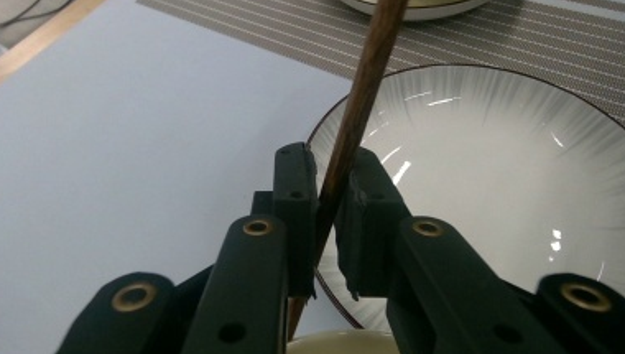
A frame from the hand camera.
camera-to-point (540, 22) distance = 11.8 inches
sensor-to-point (573, 66) distance = 10.7 inches
Euclidean distance point (486, 170) to point (551, 153) = 1.5 inches
